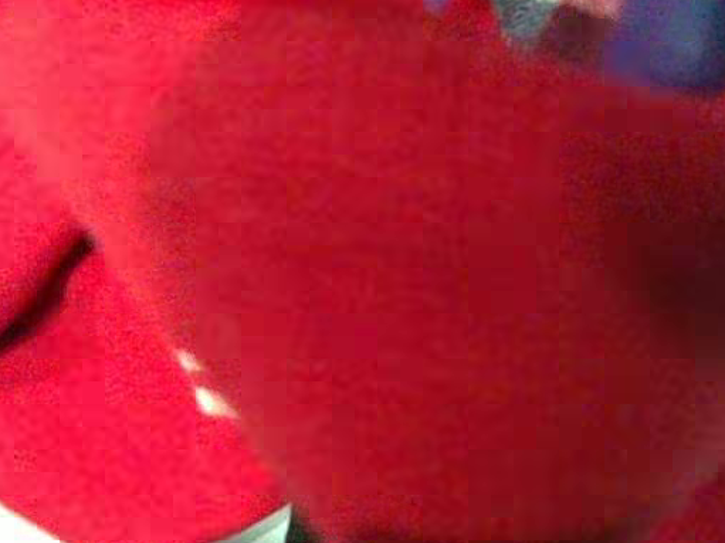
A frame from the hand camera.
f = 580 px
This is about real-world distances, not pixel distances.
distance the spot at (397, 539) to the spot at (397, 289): 23 mm.
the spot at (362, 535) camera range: 52 mm.
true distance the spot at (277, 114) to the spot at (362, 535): 39 mm.
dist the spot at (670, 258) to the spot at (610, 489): 22 mm.
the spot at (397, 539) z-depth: 51 mm.
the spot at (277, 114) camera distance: 50 mm.
